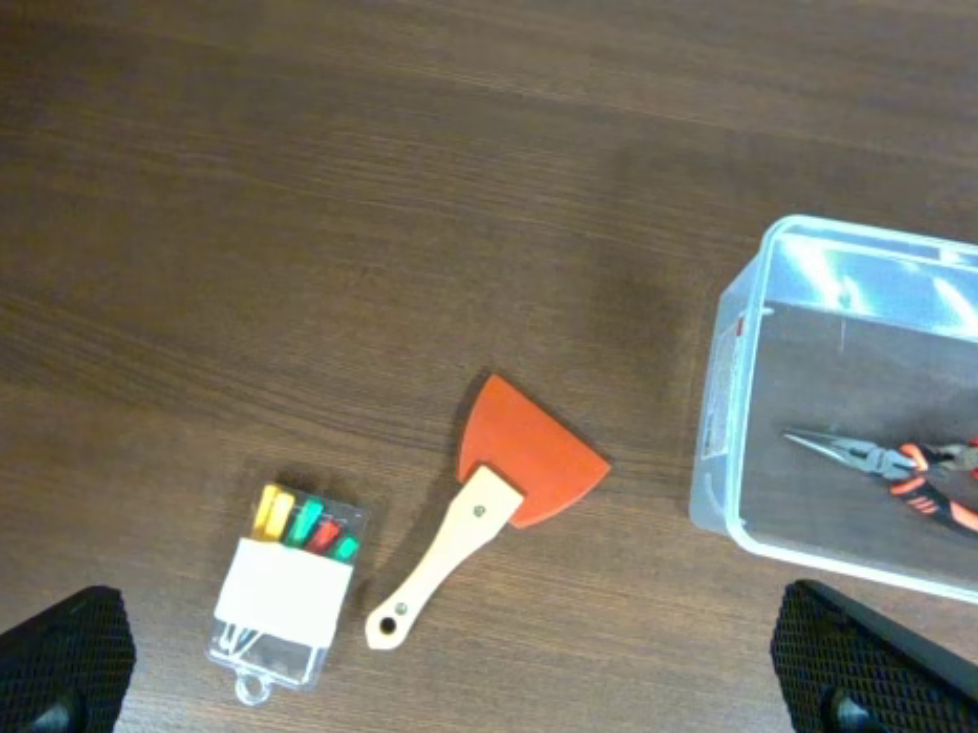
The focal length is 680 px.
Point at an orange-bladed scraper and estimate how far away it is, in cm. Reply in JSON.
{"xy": [527, 471], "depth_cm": 43.5}
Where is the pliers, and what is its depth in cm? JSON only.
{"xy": [905, 463], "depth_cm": 43.1}
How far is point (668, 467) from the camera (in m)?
0.443
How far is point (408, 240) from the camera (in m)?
0.477
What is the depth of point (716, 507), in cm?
42.1
